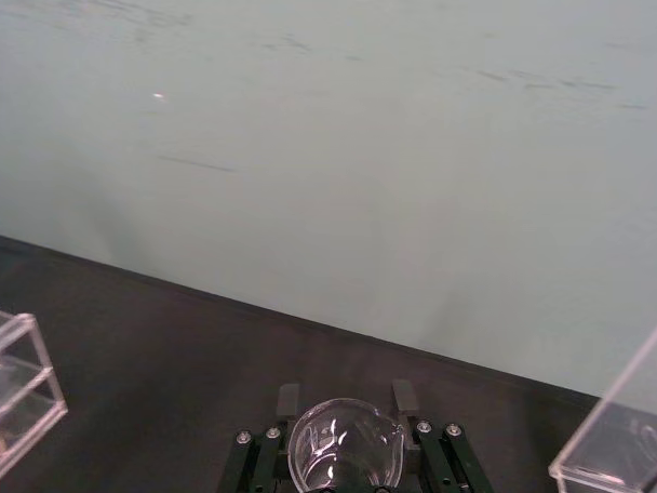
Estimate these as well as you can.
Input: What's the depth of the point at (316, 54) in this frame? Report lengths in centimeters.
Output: 50.7 cm.
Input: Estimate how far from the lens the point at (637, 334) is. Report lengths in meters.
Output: 0.570 m.
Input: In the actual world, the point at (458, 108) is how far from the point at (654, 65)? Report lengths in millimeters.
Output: 184 mm.
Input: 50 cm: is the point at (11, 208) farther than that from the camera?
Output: Yes.
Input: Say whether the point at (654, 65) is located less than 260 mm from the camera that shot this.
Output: No.
